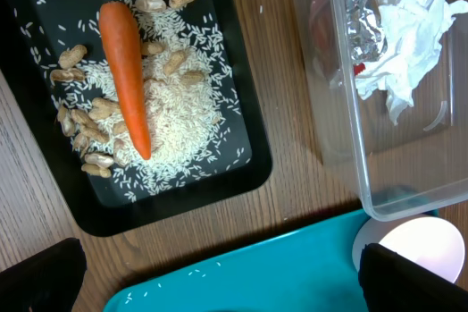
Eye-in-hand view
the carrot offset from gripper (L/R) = Left: 8.3 centimetres
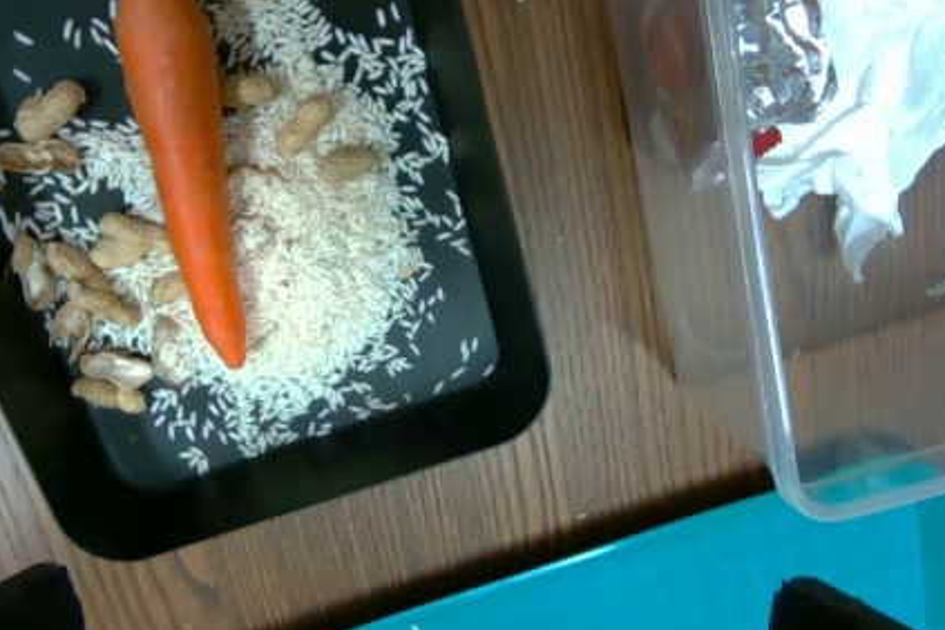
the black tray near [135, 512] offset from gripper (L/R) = Left: 11.6 centimetres
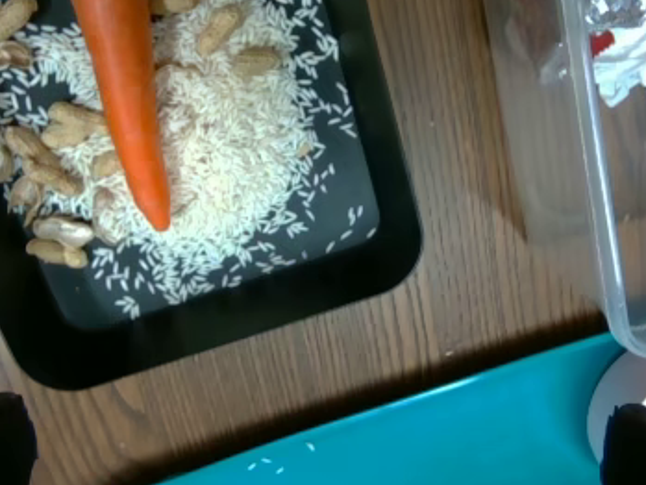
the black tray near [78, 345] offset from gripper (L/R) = Left: 11.8 centimetres
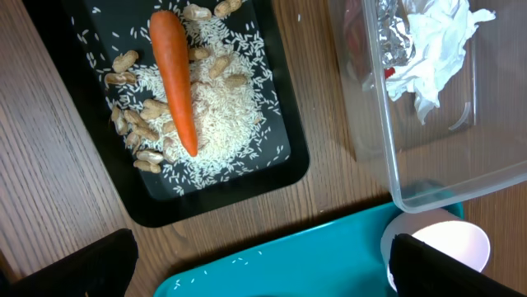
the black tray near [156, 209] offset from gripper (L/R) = Left: 11.7 centimetres
